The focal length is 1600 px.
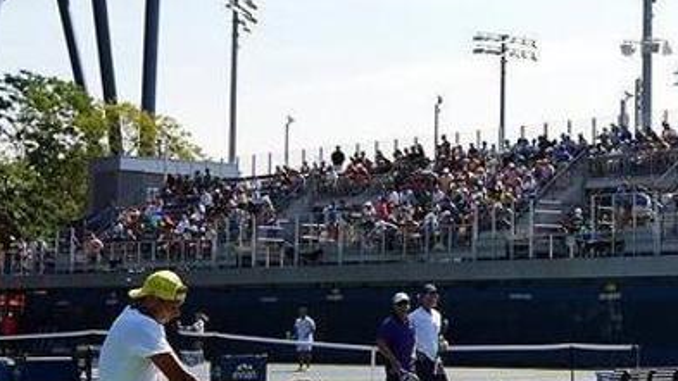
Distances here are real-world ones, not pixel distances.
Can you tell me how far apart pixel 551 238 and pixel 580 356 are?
11.9 feet

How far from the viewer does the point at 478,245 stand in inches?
1876

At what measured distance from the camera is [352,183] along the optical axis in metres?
58.9

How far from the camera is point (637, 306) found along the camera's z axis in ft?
142

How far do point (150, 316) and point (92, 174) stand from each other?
2573 inches

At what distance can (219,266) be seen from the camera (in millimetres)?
54903

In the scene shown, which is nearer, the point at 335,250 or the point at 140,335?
the point at 140,335

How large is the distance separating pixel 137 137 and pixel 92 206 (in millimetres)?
7289

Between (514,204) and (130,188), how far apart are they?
26.4m

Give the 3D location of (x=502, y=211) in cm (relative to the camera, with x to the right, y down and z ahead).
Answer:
(495, 62, 4822)

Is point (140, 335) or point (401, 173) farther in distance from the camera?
point (401, 173)

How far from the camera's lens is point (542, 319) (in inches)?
1792

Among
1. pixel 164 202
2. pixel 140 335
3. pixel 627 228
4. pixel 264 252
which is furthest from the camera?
pixel 164 202

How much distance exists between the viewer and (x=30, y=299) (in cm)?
6217

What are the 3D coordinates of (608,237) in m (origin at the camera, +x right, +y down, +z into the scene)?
(7.56, 1.30, 44.55)

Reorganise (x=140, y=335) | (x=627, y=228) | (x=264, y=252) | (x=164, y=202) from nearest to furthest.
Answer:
(x=140, y=335), (x=627, y=228), (x=264, y=252), (x=164, y=202)

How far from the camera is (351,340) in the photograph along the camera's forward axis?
164 ft

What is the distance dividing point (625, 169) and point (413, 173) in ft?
28.8

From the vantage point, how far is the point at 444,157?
56517mm

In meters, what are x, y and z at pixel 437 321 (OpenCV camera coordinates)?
(1.23, 1.64, 19.98)

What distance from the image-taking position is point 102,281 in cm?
5903

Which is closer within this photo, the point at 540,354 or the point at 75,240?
the point at 540,354

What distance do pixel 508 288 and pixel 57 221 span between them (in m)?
40.0
